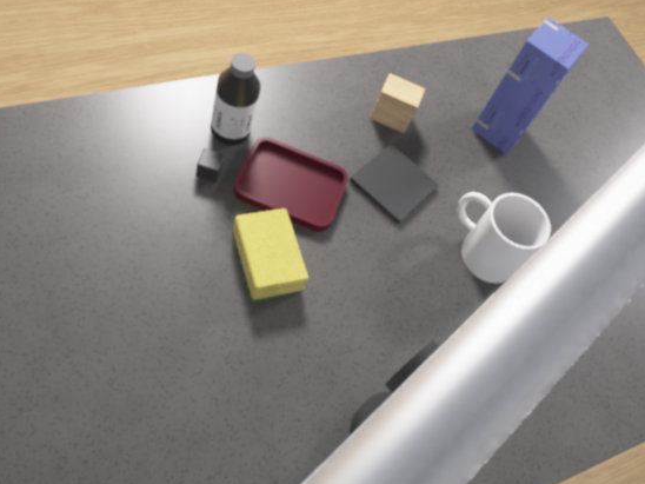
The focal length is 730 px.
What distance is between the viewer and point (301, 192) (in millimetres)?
977

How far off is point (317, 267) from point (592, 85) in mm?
627

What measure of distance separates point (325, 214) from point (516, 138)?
0.321m

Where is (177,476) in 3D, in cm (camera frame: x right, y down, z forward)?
(-15.0, 24.1, 77.3)

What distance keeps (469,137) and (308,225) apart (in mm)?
315

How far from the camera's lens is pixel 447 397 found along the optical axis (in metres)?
0.311

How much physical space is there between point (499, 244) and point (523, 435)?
0.756 feet

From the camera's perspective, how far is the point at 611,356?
3.160 feet

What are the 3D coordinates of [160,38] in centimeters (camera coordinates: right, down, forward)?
(-49.9, -62.8, 224.4)

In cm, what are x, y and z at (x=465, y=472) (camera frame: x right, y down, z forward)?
(6.0, 9.6, 30.8)

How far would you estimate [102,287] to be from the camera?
854mm

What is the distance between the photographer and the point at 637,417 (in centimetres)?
92.7

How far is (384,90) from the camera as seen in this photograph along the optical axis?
3.360ft

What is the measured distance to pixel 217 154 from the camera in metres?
0.945

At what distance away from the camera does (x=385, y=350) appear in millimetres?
895

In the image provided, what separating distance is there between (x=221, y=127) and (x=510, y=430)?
28.28 inches

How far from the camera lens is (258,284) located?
0.857 meters
